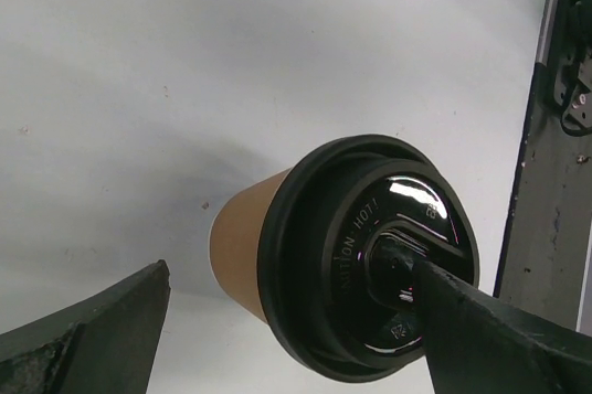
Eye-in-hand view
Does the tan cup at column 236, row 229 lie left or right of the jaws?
left

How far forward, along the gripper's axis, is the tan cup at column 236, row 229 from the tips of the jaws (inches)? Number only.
1.2

